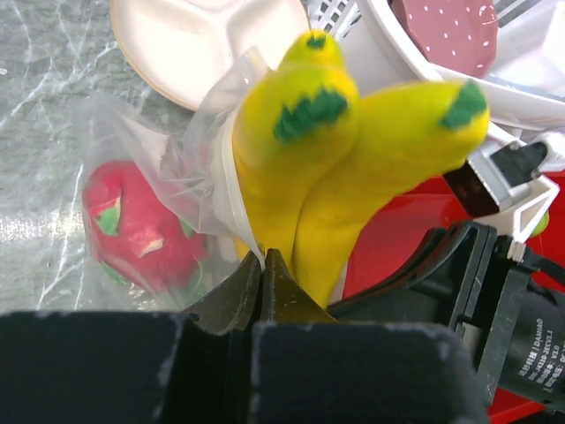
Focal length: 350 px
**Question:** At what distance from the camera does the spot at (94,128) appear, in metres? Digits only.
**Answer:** 0.342

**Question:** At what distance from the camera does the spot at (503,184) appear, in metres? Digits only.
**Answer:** 0.195

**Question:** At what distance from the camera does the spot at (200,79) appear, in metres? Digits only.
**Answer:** 0.366

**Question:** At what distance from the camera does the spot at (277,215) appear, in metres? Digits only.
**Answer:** 0.149

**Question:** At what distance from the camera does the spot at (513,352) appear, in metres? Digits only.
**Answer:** 0.168

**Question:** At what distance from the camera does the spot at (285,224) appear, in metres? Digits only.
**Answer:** 0.153

